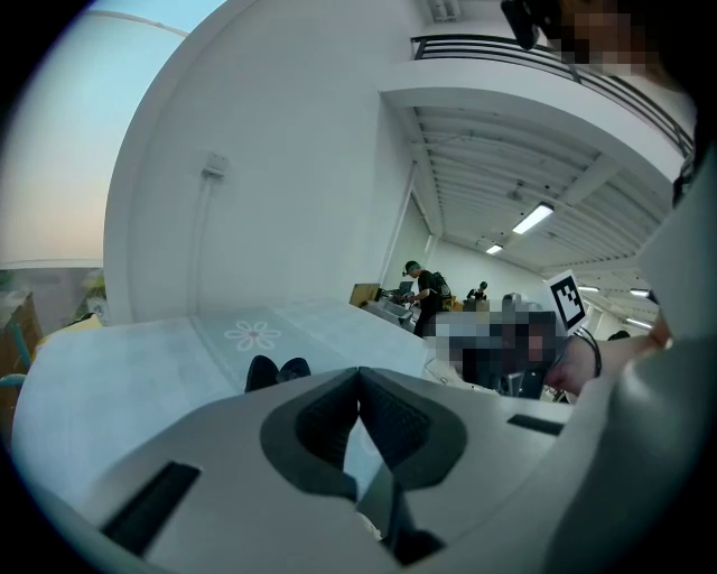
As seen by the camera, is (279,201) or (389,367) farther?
(279,201)

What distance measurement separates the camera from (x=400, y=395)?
7.1 centimetres

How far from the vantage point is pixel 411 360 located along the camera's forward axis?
53.5 cm

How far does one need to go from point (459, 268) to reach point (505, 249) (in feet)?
4.454

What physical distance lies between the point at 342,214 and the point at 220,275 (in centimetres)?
86.3

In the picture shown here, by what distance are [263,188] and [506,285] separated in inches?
223.55

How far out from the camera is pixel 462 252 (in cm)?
443.2

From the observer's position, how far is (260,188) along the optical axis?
637 mm

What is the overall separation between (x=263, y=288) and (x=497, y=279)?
5.482m

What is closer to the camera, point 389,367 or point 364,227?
point 389,367

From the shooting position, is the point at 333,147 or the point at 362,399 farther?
the point at 333,147

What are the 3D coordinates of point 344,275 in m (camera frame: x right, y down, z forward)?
(-0.114, -0.091, 1.435)

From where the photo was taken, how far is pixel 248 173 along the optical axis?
561mm

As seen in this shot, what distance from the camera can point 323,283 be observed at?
48.50 inches

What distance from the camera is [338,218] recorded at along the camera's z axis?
1138 millimetres

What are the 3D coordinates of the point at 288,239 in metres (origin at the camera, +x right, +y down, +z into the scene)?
(-0.376, -0.253, 0.863)

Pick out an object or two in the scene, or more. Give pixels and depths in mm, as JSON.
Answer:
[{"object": "case", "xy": [278, 371], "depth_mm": 326}]

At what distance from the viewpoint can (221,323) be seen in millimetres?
411
